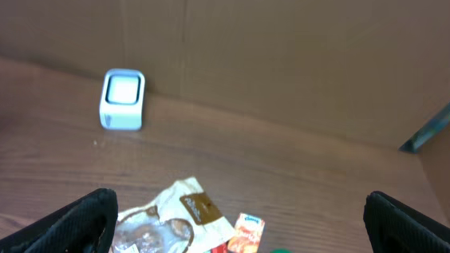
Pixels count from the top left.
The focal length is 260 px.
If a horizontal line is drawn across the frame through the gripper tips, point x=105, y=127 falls above it.
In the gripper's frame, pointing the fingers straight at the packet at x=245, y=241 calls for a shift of 0.4 centimetres right and 34.4 centimetres down.
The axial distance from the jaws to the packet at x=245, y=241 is 25.5 centimetres.
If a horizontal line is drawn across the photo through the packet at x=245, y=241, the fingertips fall above it.
